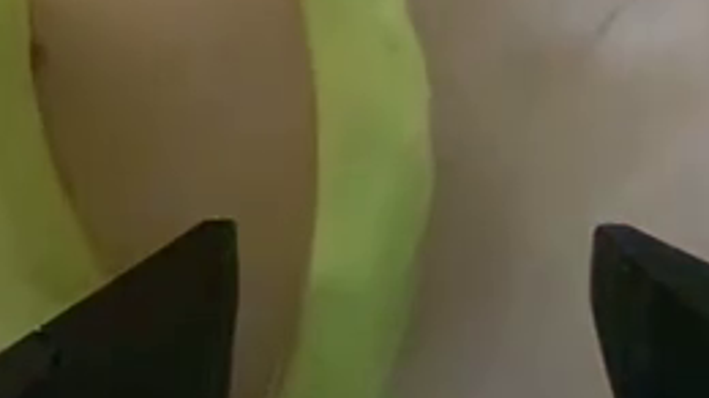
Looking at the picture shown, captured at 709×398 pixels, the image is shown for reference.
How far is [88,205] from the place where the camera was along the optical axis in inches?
4.87

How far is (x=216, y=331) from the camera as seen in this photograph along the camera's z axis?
9.5 cm

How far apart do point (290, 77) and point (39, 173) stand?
35 millimetres

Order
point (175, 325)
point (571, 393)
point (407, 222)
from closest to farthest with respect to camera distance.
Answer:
point (175, 325) → point (407, 222) → point (571, 393)

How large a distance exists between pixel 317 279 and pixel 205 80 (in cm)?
3.1

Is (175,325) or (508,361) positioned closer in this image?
(175,325)

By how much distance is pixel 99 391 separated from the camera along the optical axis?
6.7 centimetres

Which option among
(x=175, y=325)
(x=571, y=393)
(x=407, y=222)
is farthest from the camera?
(x=571, y=393)

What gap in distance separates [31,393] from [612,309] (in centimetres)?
6.5

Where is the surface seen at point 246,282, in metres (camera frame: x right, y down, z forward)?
(-0.015, 0.011, 0.127)

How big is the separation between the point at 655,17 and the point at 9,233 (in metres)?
0.088

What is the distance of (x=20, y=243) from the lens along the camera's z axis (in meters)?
0.110

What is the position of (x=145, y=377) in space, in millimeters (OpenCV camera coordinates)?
(-17, 14, 74)

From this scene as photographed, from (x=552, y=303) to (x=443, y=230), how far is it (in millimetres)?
19

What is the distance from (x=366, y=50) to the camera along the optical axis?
10.4 cm

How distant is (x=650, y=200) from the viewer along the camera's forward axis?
123mm

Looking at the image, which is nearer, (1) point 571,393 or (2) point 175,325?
(2) point 175,325

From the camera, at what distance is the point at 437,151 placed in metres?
0.121

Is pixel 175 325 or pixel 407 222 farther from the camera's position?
pixel 407 222

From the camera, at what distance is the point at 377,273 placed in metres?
0.109

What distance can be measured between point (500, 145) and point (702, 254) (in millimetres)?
32

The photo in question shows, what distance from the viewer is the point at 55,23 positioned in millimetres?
117

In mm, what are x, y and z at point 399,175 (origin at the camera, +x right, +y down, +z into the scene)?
(5, -3, 107)
